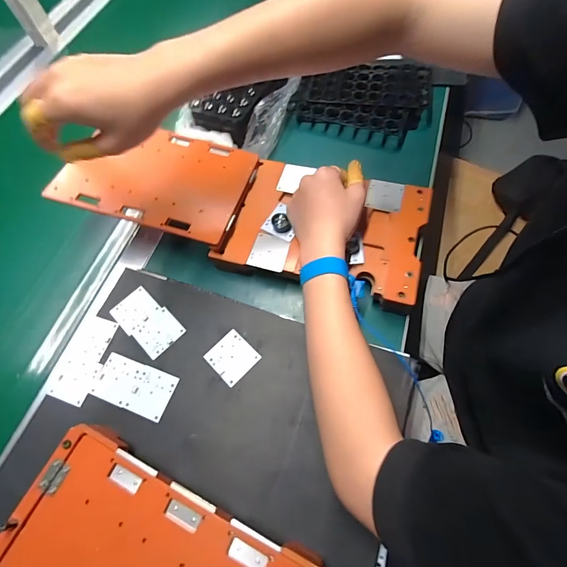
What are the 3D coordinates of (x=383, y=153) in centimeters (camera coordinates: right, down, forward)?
(15.3, -19.9, 50.9)

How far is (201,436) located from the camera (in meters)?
0.329

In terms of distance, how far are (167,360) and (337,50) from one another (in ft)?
1.140

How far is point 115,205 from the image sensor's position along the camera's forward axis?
1.340 ft

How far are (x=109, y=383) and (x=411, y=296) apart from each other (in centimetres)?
34.3

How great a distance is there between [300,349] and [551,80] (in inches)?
12.44

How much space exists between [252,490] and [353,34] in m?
0.411

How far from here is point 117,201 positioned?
0.411 meters

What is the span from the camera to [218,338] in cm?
37.2

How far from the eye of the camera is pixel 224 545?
0.258m

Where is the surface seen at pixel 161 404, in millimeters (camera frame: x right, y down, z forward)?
(-128, 127, 346)

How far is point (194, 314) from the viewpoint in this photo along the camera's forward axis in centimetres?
38.9

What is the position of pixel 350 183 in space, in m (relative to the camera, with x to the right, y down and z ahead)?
(0.077, -0.114, 0.380)

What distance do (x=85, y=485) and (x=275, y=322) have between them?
22.8cm

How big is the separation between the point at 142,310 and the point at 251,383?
0.525ft

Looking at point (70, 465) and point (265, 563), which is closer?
point (265, 563)

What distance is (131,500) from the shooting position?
0.910ft

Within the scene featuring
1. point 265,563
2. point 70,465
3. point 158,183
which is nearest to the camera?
point 265,563

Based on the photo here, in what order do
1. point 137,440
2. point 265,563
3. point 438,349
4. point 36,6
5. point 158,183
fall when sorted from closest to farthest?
point 265,563, point 137,440, point 158,183, point 438,349, point 36,6

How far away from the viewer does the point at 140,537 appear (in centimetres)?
26.4

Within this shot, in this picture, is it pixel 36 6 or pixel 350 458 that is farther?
pixel 36 6

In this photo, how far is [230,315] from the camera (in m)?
0.383

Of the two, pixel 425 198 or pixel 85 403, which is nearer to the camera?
pixel 85 403
